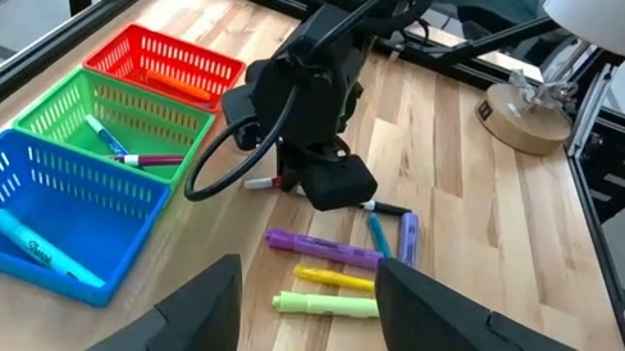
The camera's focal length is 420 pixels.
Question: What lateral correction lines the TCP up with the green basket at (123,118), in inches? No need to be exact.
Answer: The lateral offset of the green basket at (123,118) from the gripper fingertips is 7 in to the left.

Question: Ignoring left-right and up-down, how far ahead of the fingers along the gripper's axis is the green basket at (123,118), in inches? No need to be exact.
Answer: The fingertips would come level with the green basket at (123,118) after a forward move of 14 in.

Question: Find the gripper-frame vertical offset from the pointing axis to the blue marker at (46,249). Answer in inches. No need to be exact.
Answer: The up/down move of the end effector in its own frame that lines it up with the blue marker at (46,249) is 4 in down.

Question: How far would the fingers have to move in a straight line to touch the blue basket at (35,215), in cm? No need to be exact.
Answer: Distance from the claw tips to the blue basket at (35,215) is estimated at 35 cm.

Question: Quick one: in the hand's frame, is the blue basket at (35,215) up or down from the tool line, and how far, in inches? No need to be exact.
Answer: The TCP, moving up or down in the tool frame to center on the blue basket at (35,215), needs to go 3 in down.

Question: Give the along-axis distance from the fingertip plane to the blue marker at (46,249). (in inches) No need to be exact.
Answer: Counting only the direction the gripper points, the blue marker at (46,249) is ahead of the jaw tips by 8 in.

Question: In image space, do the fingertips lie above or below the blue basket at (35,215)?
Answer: In the photo, the fingertips are below the blue basket at (35,215).

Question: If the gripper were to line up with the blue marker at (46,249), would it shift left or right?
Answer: For alignment with the blue marker at (46,249), the direction of travel is left.

